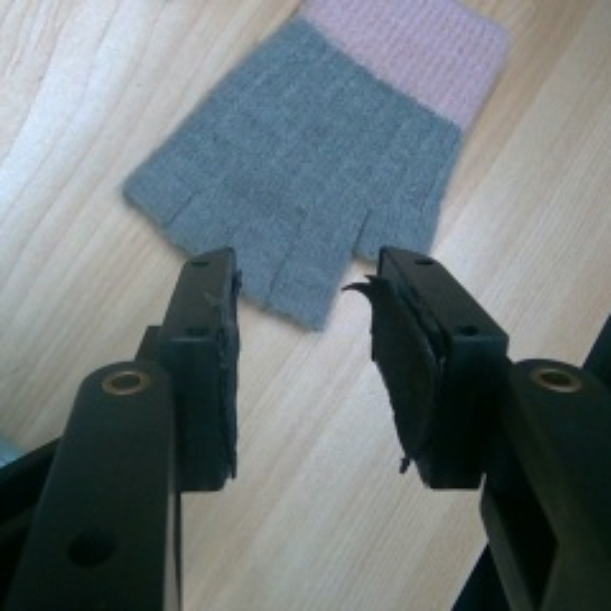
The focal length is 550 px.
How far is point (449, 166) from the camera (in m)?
0.22
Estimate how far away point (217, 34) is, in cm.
22.5
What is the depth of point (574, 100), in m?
0.25
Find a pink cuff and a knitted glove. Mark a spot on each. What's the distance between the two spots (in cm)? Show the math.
Pink cuff: at (428, 47), depth ≈ 22.2 cm
Knitted glove: at (299, 174), depth ≈ 21.3 cm
Offset across the image ≈ 7.6 cm
Depth offset = 22.2 − 21.3 = 0.9 cm
Straight-line distance = √(offset across the image² + depth offset²) = √(7.6² + 0.9²) = 7.7 cm
